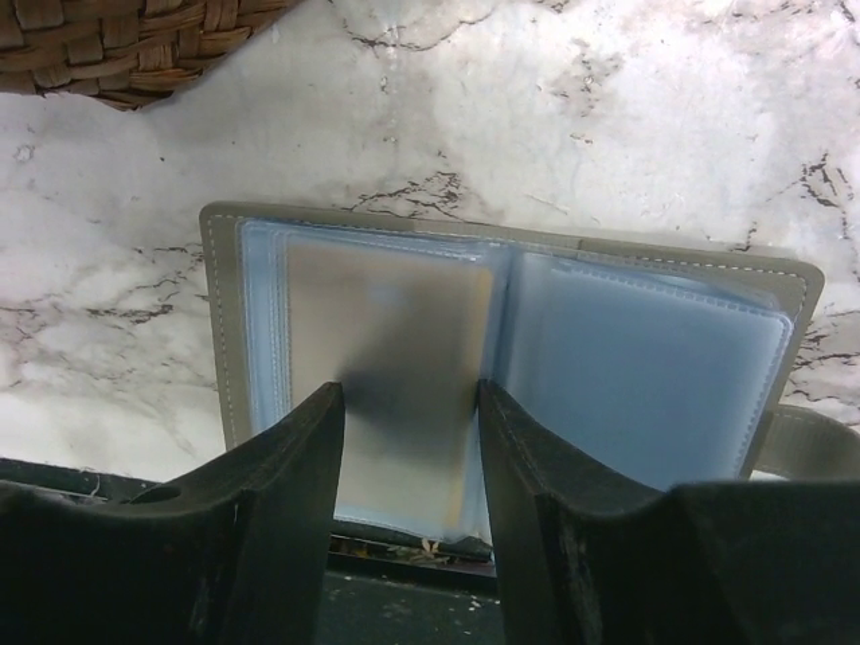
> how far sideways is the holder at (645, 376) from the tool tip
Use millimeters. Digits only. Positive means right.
+60
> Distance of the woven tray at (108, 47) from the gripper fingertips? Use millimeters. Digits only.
104
